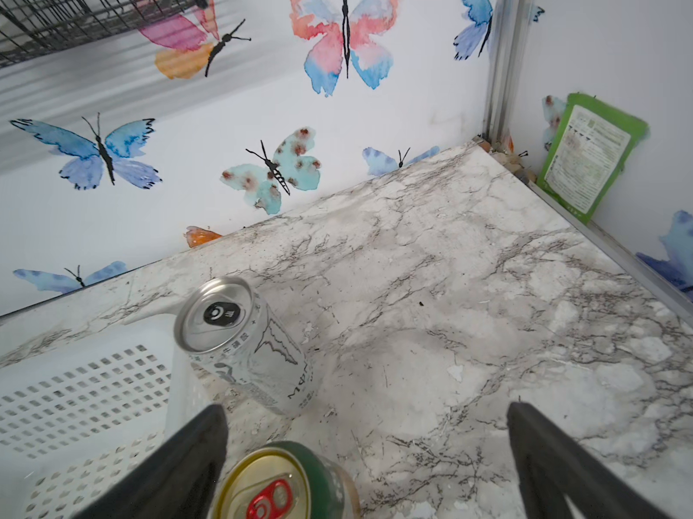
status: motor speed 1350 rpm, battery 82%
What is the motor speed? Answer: 1350 rpm
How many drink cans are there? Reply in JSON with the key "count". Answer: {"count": 2}
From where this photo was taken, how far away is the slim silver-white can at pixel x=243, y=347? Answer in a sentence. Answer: The camera sees the slim silver-white can at pixel x=243, y=347 at a depth of 185 millimeters.
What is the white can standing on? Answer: the marble-patterned surface
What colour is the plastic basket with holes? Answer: white
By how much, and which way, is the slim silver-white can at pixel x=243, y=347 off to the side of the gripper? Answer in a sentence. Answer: The arm's lateral step to align the jaws with the slim silver-white can at pixel x=243, y=347 is 76 millimeters left.
